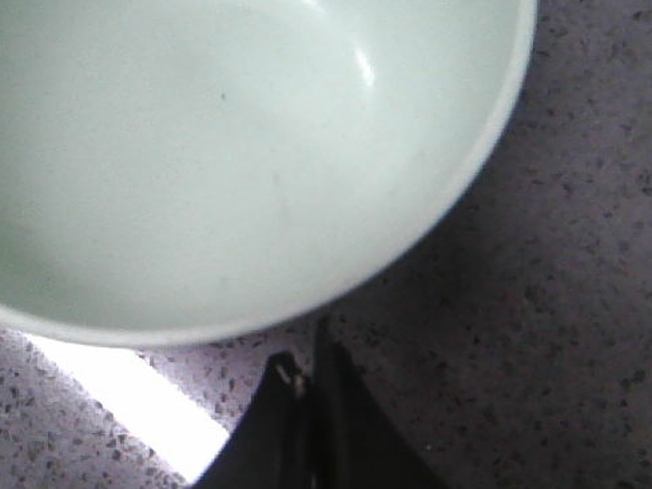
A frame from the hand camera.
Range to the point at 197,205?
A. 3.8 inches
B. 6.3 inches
B
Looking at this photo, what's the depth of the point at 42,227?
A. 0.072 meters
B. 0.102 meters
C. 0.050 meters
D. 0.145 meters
D
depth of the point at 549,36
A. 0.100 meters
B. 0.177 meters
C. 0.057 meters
B
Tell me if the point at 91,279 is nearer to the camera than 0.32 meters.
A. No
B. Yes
B
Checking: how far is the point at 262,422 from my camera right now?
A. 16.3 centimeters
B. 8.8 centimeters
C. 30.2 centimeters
B
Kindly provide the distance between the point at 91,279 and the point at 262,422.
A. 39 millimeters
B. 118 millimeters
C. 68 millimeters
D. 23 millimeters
C
